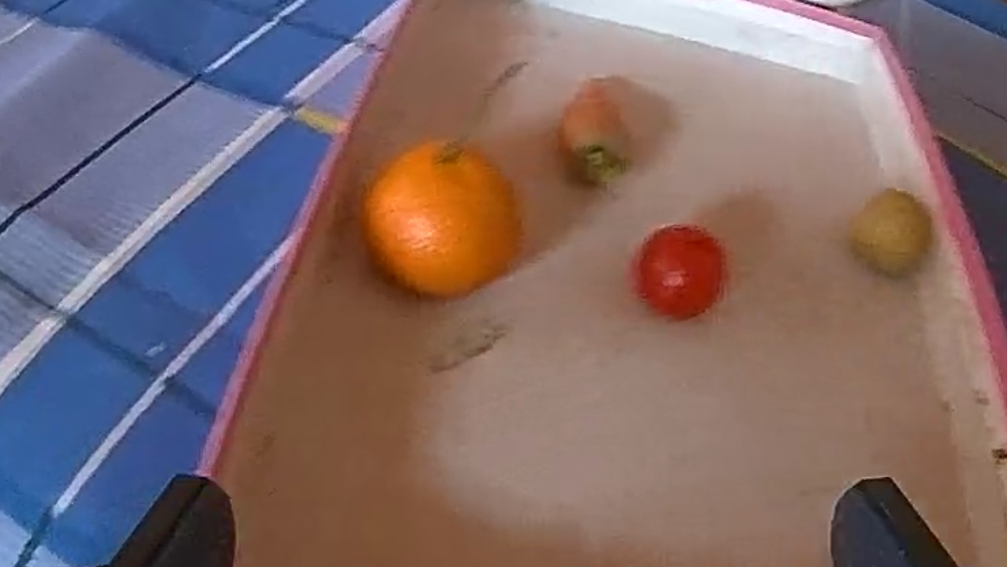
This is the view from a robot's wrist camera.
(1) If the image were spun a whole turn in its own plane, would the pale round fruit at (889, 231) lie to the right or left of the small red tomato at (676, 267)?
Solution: Right.
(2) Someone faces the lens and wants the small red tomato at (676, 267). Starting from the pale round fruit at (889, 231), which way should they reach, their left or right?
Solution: Right.
